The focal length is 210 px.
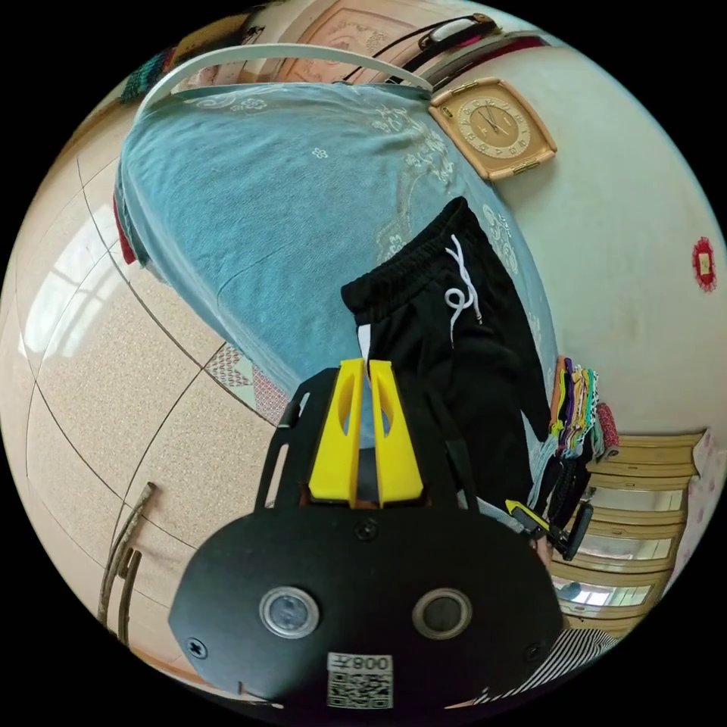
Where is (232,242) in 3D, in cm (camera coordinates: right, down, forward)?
(-12.2, -11.6, 15.4)

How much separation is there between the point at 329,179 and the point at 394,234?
0.114 metres

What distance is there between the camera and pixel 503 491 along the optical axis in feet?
1.442

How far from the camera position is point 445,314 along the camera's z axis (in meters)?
0.255

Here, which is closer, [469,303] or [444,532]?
[444,532]

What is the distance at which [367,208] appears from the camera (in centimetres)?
23.3

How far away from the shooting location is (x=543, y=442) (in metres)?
0.738

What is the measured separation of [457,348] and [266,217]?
0.305m

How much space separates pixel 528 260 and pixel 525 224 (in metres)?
0.171

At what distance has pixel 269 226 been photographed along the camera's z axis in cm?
16.8

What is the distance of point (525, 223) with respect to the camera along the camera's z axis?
0.623 metres

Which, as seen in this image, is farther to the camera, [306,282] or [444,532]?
[306,282]

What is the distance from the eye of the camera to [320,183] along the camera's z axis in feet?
0.642

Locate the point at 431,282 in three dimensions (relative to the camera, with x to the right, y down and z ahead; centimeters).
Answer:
(8.4, -10.9, 24.9)

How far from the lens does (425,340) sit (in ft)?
0.776

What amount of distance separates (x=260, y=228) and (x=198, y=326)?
1.893ft

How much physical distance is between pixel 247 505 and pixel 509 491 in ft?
2.838

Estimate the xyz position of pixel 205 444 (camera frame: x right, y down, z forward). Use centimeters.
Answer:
(-52.2, 24.8, 55.6)

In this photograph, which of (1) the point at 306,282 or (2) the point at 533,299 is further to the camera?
(2) the point at 533,299

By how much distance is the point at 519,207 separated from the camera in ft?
1.936

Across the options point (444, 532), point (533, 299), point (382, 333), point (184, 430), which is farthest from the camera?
point (533, 299)

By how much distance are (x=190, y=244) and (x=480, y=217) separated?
630mm

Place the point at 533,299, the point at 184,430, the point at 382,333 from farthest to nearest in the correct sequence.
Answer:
1. the point at 533,299
2. the point at 184,430
3. the point at 382,333
